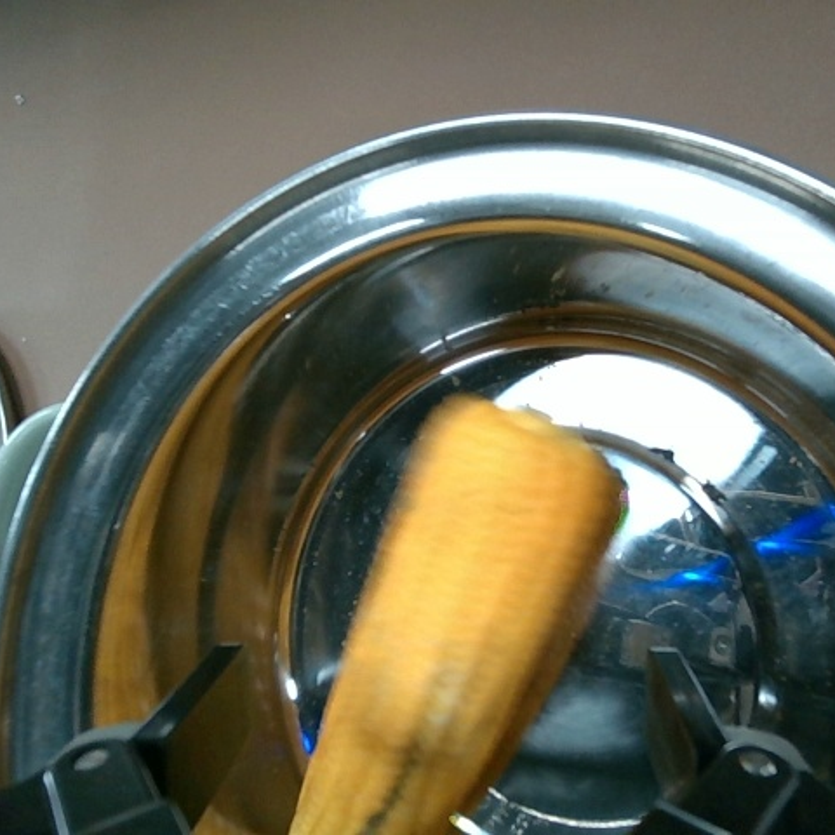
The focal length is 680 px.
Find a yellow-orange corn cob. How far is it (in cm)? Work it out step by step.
Pixel: (477, 599)
Edges: (358, 605), (559, 674)
Size in pixels = sqrt((559 - 358)^2 + (674 - 605)^2) = 213 px
True size ≈ 5.2 cm
Depth = focal length * true size / size in pixels = 680 * 5.2 / 213 = 16.6 cm
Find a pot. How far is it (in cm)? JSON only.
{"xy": [816, 409], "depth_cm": 16.1}
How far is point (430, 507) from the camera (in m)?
0.16
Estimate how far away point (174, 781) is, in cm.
11.3
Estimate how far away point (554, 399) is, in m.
0.21
